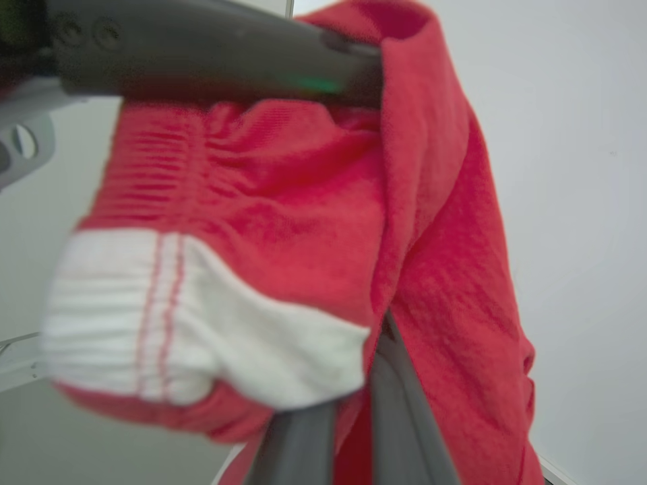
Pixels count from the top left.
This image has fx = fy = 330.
What depth would a depth sensor at the camera report for point (603, 187)? (Unit: millimetres)
approx. 457 mm
How far is point (571, 93) away from point (581, 340)? (Unit: millimetres)
approx. 405 mm
Estimate the real-world distance between point (603, 187) and point (574, 337). (Unit: millimetres)
approx. 258 mm
From this vantage point, how far off is point (570, 443)? (Unit: millimetres)
approx. 534 mm
Say the depth of point (581, 340). (Unit: millimetres)
approx. 503 mm
